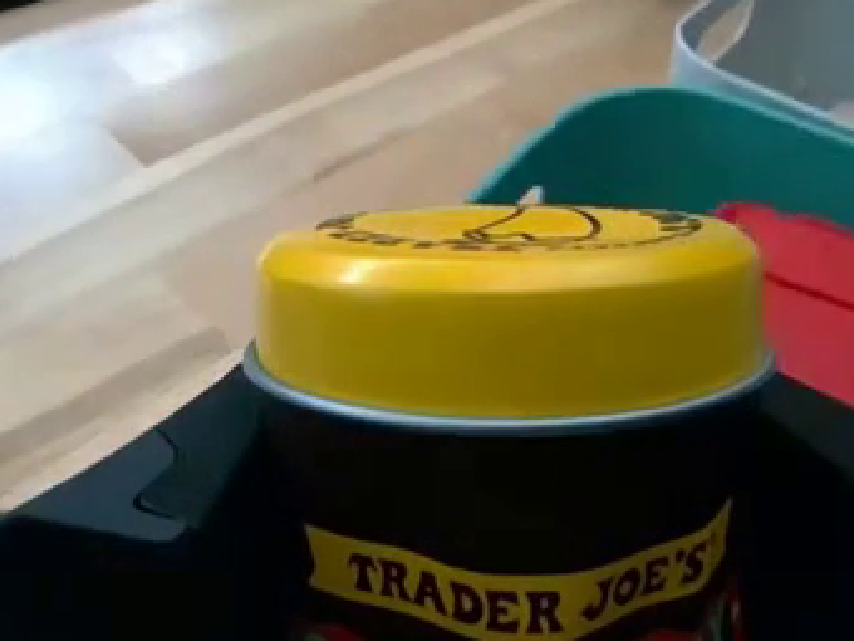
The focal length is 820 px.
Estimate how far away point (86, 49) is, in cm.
36.4
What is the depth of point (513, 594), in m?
0.067
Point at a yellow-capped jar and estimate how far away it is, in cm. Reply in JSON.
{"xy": [508, 310], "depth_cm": 6.4}
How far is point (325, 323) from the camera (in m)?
0.070
